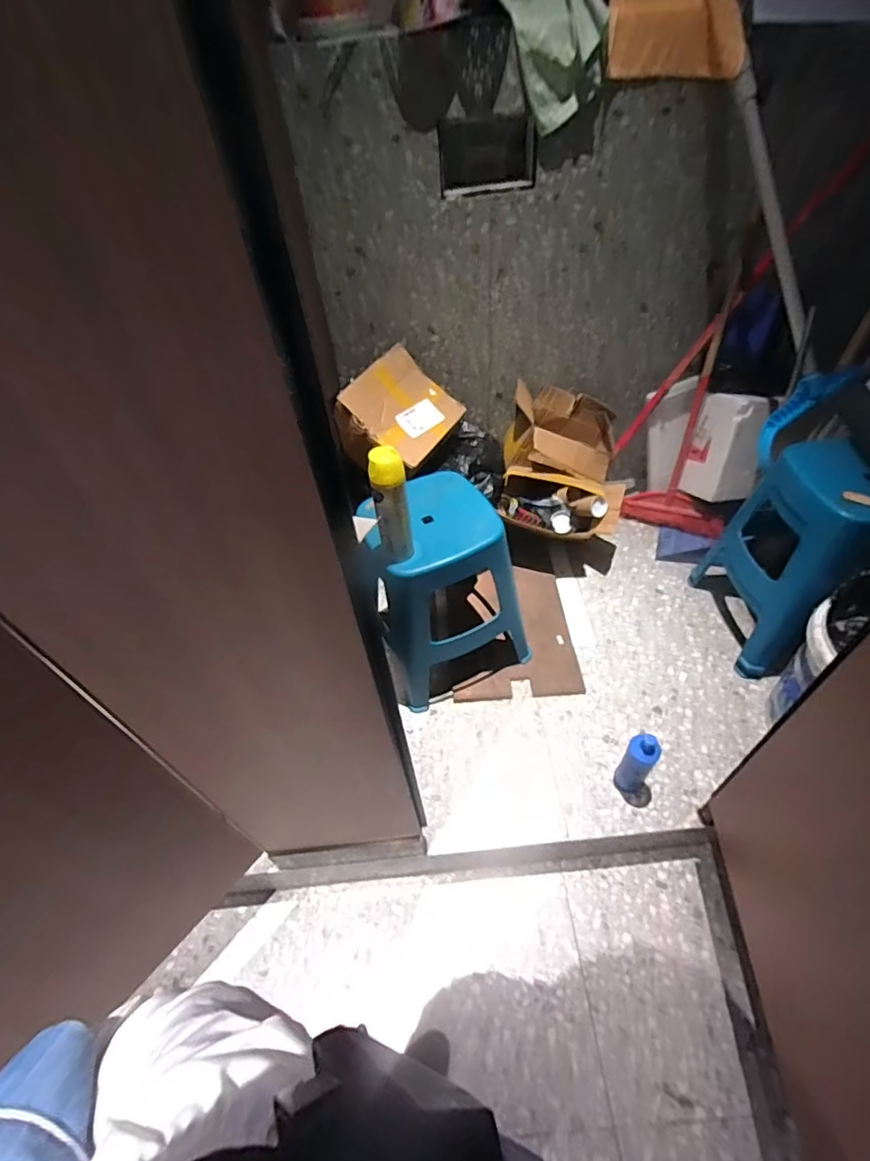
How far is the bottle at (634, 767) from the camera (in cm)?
107.4
